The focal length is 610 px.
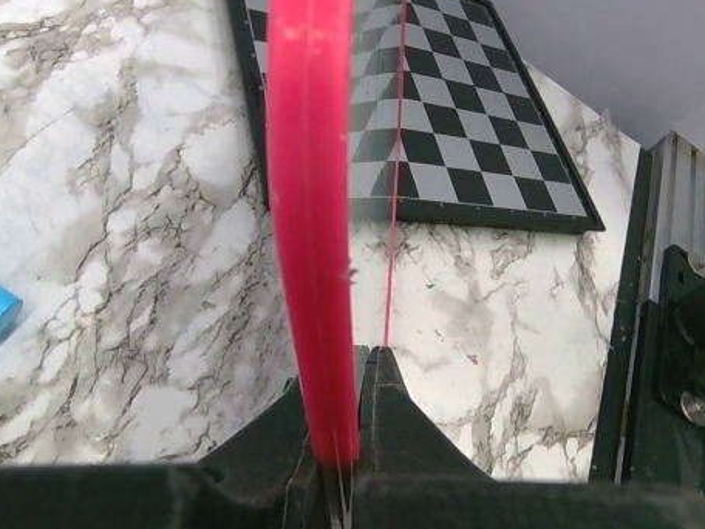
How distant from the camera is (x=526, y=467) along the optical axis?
388 millimetres

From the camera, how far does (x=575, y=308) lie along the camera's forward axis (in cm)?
49.4

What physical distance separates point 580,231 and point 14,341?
44.3 cm

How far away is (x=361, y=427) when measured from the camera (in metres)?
0.094

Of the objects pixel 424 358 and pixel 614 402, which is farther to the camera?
pixel 614 402

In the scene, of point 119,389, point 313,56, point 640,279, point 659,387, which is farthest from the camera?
point 640,279

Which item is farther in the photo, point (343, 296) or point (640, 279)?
point (640, 279)

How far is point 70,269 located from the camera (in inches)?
13.20

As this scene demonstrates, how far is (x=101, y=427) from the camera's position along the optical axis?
0.298 metres

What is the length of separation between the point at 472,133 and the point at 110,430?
0.376 meters

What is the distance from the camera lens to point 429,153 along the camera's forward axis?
1.602 feet

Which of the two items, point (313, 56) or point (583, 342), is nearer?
point (313, 56)

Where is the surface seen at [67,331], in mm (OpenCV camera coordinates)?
(-147, 35, 317)

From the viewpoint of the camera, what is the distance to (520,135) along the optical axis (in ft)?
1.838

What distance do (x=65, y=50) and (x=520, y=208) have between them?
1.170 ft

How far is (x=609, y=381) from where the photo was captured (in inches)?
18.31

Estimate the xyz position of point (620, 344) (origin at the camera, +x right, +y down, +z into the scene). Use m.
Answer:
(0.225, 0.067, 0.495)

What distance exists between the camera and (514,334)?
44.8 centimetres

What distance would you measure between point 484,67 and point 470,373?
336 millimetres

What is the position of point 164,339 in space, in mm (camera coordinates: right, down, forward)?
(-103, 41, 336)

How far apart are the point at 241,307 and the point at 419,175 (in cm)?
18.2

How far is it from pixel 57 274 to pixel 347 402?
300 mm

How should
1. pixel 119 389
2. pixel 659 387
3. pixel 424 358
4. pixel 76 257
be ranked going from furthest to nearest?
pixel 659 387
pixel 424 358
pixel 76 257
pixel 119 389
